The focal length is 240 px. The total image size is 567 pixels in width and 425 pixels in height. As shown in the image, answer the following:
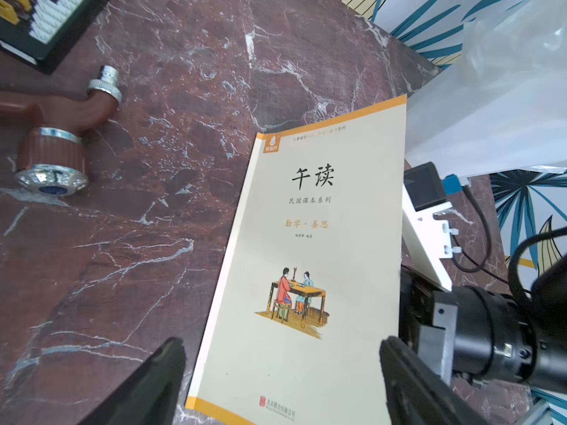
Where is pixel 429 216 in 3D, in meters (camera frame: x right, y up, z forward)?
(0.111, -0.003, 0.182)

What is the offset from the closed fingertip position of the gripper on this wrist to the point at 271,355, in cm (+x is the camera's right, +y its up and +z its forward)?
(-0.9, -5.5, 9.2)

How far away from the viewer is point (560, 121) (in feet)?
0.90

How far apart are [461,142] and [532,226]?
1.406ft

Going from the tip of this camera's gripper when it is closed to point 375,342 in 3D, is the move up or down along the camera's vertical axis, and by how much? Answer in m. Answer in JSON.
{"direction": "down", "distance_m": 0.027}

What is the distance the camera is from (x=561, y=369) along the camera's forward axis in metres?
0.15

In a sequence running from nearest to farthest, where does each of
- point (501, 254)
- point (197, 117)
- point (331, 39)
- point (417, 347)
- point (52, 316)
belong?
point (417, 347) < point (52, 316) < point (197, 117) < point (331, 39) < point (501, 254)

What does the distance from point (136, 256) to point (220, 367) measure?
0.12 metres

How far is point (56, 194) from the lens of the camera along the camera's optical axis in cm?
17.3

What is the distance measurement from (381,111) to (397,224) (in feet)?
0.33

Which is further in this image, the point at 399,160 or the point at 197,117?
the point at 197,117

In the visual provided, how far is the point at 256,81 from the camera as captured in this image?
0.29 metres

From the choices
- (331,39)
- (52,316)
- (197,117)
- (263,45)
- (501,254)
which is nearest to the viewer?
(52,316)

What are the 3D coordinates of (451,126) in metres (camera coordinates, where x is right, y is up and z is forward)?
(0.245, 0.118, 0.349)

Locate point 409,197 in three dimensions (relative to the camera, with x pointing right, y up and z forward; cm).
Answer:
(9.5, 1.1, 18.0)

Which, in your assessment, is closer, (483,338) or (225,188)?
(483,338)

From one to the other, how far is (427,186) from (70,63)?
1.008 ft

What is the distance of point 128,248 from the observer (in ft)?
0.66

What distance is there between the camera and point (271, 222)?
0.23 m

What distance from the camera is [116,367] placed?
184 mm

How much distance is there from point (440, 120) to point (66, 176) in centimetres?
44.7

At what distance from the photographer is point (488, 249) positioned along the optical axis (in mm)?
508

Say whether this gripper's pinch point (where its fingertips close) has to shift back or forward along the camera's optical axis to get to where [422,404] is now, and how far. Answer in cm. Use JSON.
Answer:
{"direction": "back", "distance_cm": 2.6}

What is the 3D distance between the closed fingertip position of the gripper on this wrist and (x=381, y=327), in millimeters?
87

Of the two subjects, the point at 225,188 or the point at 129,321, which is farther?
the point at 225,188

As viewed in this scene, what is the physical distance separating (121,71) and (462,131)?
0.42 meters

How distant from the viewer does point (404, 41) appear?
51.8cm
